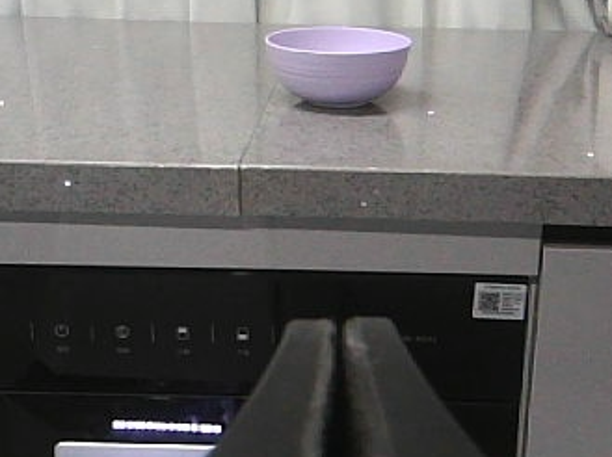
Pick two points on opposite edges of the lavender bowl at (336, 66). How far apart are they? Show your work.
True size: about 11.4 cm
Endpoints: (274, 66), (402, 66)
Apparent size = 402 - 274 = 128 px
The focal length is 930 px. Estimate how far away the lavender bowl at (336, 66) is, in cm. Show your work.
Depth = focal length * true size / apparent size = 930 * 11.4 / 128 = 82.8 cm
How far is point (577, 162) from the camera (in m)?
0.70
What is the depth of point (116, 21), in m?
1.28
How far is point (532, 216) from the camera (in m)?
0.68
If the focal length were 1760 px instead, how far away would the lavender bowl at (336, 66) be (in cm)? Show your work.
Depth = focal length * true size / apparent size = 1760 * 11.4 / 128 = 156.8 cm
